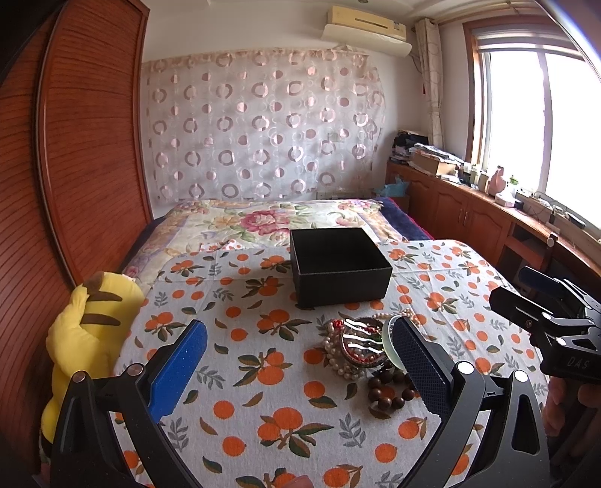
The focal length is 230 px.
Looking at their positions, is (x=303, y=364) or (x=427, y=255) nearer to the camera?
(x=303, y=364)

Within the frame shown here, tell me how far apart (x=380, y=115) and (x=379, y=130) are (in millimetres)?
167

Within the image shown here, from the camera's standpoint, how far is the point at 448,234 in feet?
4.826

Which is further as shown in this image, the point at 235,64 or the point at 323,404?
the point at 235,64

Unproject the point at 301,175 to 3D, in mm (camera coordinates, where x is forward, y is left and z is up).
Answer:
(2116, -11, 768)

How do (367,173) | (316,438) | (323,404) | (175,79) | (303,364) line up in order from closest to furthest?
(316,438) → (323,404) → (303,364) → (175,79) → (367,173)

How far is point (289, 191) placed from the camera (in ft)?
7.138

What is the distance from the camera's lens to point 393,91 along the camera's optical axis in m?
1.766

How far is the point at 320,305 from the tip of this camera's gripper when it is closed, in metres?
0.182

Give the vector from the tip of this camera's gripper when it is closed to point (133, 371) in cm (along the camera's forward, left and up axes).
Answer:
(-7.3, 5.8, -0.6)

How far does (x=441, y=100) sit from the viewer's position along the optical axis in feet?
5.051

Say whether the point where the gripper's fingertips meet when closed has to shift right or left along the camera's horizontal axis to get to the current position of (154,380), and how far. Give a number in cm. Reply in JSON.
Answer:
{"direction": "left", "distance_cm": 5.0}

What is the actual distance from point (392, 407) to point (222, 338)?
20.8cm

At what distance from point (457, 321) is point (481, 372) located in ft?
0.303

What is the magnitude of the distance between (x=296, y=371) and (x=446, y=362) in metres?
0.188

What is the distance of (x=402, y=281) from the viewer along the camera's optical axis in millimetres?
356

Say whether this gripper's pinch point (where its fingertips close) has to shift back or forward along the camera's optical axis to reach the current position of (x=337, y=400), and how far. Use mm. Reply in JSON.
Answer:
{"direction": "forward", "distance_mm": 63}

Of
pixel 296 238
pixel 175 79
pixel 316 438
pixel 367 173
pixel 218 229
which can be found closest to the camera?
pixel 316 438

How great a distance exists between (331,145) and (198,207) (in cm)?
137.1

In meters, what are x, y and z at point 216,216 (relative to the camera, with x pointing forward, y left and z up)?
(1.251, 0.479, 0.222)

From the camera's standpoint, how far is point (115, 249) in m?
0.784

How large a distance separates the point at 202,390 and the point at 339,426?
0.141 metres

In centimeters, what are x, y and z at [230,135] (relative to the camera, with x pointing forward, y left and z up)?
(180.2, 62.8, 107.3)

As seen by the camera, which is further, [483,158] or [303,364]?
[483,158]

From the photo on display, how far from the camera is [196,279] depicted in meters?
0.354

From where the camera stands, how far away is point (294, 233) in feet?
1.250

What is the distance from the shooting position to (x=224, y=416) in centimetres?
17.3
